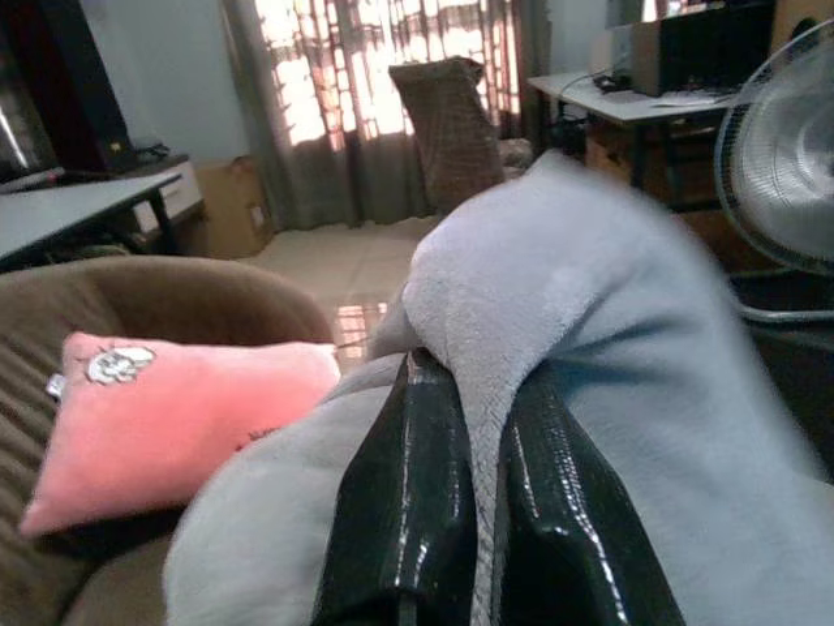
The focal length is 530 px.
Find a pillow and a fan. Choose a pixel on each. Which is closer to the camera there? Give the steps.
Pillow: pixel (154, 414), depth ≈ 63.3 cm
Fan: pixel (774, 150), depth ≈ 95.4 cm
Compare the depths: 63.3 < 95.4
Closer to the camera: pillow
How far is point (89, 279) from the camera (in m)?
0.792
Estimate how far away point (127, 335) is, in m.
0.784
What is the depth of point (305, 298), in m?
0.913
